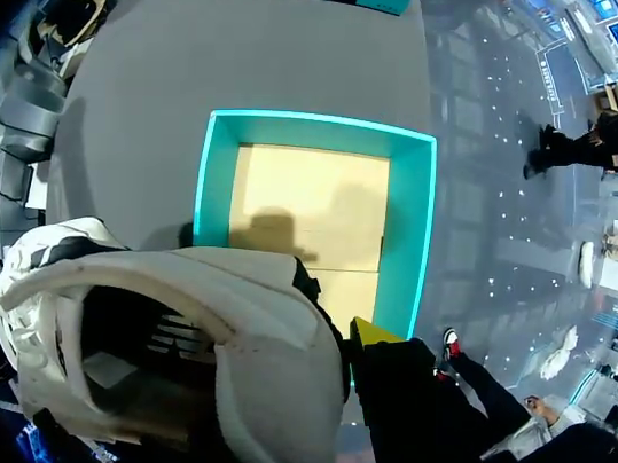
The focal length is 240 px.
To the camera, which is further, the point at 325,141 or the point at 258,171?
the point at 258,171

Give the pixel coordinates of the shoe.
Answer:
[188, 334]

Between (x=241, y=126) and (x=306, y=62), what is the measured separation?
221 millimetres

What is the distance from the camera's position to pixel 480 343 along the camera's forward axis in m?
1.19

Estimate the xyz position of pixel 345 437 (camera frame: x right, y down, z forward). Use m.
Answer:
(0.084, 0.563, 0.482)

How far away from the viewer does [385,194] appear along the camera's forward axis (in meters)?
0.42

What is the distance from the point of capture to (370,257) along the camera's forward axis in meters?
0.43

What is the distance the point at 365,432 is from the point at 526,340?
1.82 metres

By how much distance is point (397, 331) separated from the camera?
1.104 ft

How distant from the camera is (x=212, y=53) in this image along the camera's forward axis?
1.244ft

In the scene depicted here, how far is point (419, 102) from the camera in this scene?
1.359 ft

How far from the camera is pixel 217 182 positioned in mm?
322

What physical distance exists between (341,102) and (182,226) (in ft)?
1.22

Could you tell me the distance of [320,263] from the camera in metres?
0.43

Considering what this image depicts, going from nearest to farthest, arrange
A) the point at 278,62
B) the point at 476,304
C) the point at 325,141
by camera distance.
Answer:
the point at 325,141 < the point at 278,62 < the point at 476,304

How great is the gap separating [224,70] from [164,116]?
149mm

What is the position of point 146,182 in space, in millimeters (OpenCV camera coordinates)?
(-323, -95, 396)
